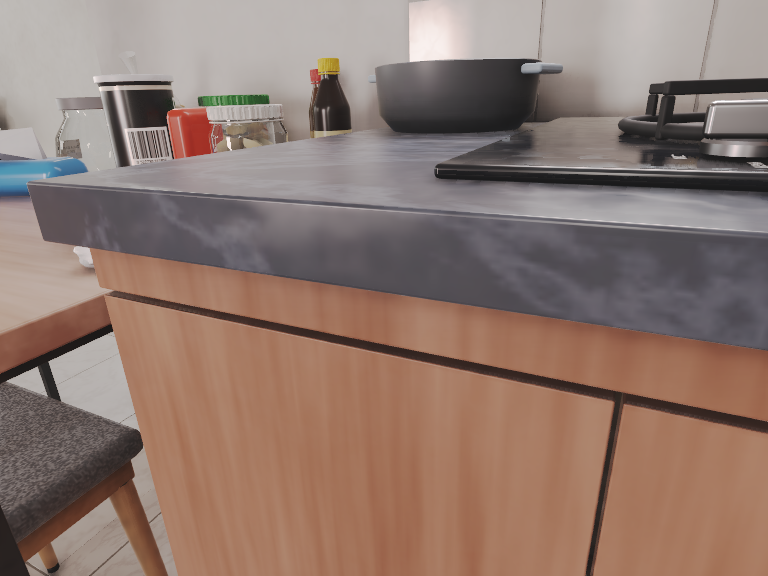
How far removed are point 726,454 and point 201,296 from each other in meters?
0.273

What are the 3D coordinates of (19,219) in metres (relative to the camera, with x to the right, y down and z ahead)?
(-0.514, -0.097, 0.679)

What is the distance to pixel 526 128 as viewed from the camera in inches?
23.31

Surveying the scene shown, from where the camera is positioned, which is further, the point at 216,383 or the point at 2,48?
the point at 2,48

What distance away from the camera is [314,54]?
32.50 inches

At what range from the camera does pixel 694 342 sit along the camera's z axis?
0.181 metres

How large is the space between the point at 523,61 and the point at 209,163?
365mm

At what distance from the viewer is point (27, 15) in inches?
96.18

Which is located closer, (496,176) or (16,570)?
(496,176)

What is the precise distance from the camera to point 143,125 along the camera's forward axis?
704 millimetres

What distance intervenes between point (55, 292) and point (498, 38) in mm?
636

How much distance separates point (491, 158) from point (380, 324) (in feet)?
0.355

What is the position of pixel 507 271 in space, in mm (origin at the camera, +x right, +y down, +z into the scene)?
(46, -6, 179)

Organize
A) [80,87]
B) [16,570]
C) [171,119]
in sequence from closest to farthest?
[16,570] → [171,119] → [80,87]

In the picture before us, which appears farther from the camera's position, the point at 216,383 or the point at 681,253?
the point at 216,383

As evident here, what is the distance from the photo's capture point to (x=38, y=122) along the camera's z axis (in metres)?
2.695

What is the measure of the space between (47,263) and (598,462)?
20.36 inches

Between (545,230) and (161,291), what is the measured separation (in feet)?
0.798

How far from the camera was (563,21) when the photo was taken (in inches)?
25.54

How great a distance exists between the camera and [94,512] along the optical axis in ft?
3.748

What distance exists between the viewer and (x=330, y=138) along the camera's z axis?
1.767 feet

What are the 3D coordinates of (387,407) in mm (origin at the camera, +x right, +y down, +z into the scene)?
(2, 64, 259)

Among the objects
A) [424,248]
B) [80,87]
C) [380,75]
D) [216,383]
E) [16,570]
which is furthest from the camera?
[80,87]
